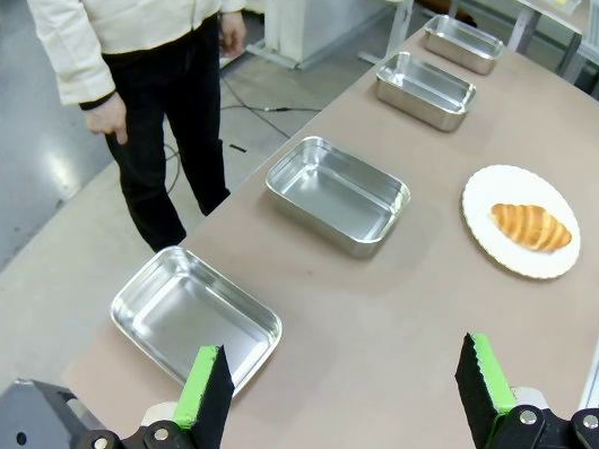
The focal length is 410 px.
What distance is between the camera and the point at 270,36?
7.364 ft

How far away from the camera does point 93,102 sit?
68.8 centimetres

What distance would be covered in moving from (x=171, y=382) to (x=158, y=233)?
957 mm

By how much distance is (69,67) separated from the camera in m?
0.613

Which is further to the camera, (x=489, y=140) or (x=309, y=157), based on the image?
(x=489, y=140)

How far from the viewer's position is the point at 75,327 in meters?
1.382

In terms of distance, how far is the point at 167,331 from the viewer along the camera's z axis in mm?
478

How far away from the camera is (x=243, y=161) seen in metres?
1.857

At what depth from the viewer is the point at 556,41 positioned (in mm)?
2909

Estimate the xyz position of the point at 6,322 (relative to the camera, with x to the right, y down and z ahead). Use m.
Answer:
(-1.216, 0.389, 1.354)

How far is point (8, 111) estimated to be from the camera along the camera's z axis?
2066 mm

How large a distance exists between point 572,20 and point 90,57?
65.05 inches

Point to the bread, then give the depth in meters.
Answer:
(530, 227), 0.561 meters

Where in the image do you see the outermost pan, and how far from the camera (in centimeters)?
(194,317), 49.1 centimeters

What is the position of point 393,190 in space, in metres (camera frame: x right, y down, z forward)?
(0.136, -0.050, 0.580)

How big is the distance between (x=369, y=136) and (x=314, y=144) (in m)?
0.139

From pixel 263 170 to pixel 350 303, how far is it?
0.823 ft

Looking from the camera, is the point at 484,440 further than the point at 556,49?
No

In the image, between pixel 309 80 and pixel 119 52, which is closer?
pixel 119 52
